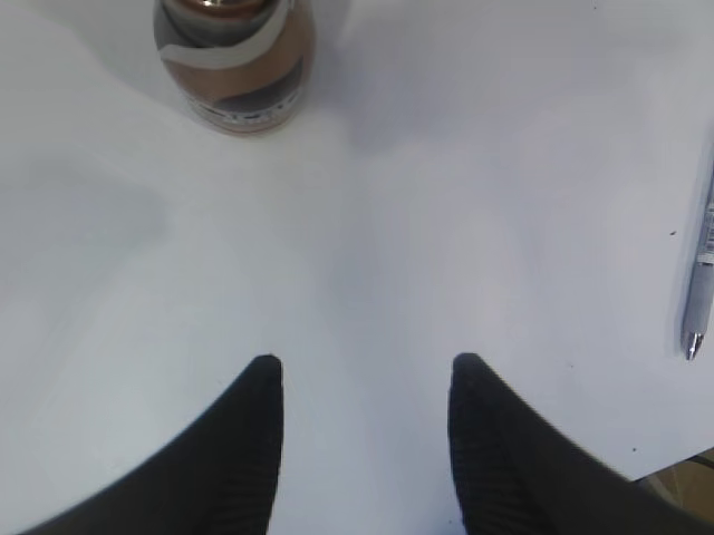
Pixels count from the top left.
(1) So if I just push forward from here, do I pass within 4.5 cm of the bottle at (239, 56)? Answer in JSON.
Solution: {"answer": false}
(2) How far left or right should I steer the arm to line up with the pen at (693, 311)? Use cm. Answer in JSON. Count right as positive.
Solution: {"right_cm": 18.5}
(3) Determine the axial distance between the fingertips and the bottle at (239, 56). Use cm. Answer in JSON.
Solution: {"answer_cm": 7.8}
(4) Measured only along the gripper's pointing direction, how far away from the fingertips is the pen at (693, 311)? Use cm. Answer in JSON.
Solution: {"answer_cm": 17.8}
